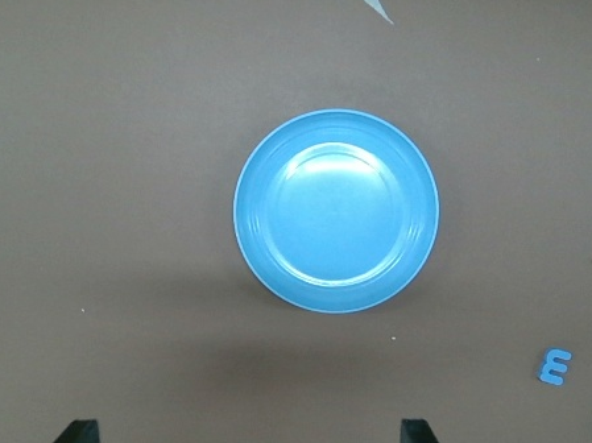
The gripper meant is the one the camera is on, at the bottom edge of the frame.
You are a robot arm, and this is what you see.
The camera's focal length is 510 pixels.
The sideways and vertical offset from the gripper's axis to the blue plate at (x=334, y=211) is 60mm to the right and 58mm up.
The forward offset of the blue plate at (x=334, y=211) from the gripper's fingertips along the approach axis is 354mm.
